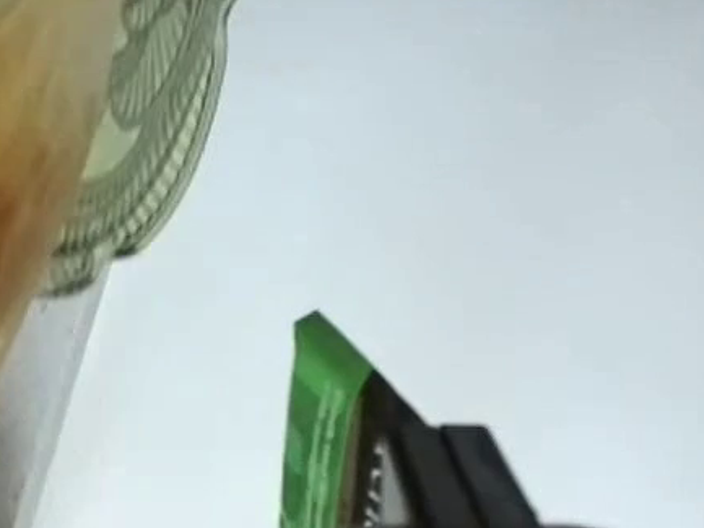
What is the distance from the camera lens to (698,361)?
1.886ft

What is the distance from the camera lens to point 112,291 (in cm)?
62.4

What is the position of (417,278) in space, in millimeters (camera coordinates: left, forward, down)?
(-31, 603, 8)

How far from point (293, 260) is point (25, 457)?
0.169 metres

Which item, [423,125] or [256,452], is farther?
[423,125]

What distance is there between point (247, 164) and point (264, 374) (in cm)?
11.6

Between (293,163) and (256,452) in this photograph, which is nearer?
(256,452)

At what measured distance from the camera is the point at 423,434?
15.8cm

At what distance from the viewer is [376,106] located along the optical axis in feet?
2.093

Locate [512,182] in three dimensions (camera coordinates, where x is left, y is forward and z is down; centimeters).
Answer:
(-7.9, 61.5, -4.0)

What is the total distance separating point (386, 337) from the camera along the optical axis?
0.596 m

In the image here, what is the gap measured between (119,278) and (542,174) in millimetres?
223

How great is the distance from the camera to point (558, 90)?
0.629m

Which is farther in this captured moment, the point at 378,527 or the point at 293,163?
the point at 293,163

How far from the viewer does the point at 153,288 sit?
0.620m

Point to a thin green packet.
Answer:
(322, 439)

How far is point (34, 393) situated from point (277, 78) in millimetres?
213

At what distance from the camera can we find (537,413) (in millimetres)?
573
